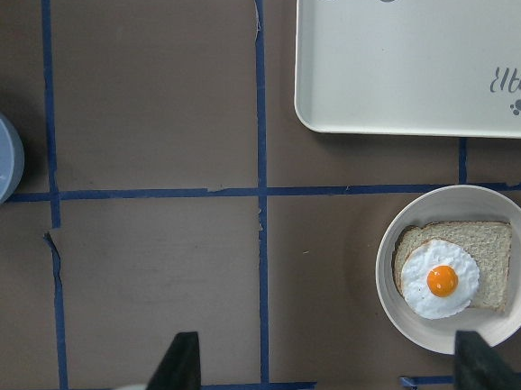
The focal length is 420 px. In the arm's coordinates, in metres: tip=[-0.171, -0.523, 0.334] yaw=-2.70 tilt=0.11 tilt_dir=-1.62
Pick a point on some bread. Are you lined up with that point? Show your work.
Bread: at (485, 240)
Spot straight below the gripper: (289, 235)
Error right in the picture ≈ 0.230 m
Error up in the picture ≈ -0.008 m
Picture right, in the arm's axes = (cos(yaw), sin(yaw)) = (cos(-2.70), sin(-2.70)) = (-0.904, -0.427)
Picture up, in the arm's axes = (-sin(yaw), cos(yaw)) = (0.427, -0.904)
Move = error right · picture right + error up · picture up = 0.230 · (-0.904, -0.427) + (-0.008) · (0.427, -0.904) = (-0.211, -0.091) m
Target = tip + move = (-0.171, -0.523) + (-0.211, -0.091) = (-0.382, -0.614) m
Distance to move = √((-0.211)² + (-0.091)²) = 0.230 m
Lined up (within 0.02 m)? 0.230 ≥ 0.02, so no
